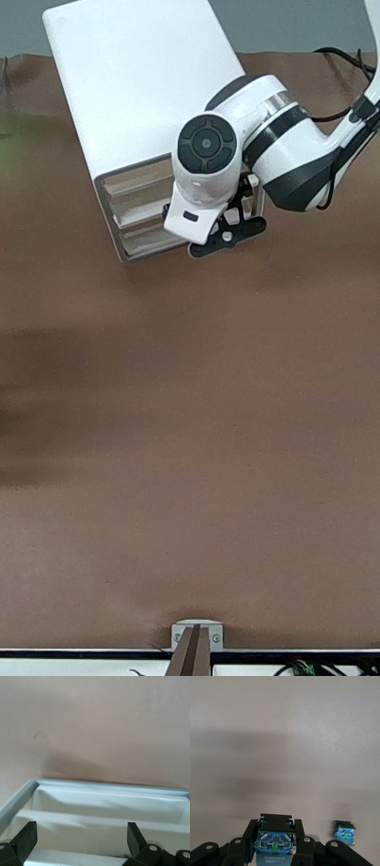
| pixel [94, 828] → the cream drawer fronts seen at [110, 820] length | 0.023 metres |
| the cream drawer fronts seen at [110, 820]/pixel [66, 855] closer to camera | pixel [66, 855] |
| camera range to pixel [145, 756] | 0.240 metres |
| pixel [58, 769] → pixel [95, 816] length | 0.105 metres |
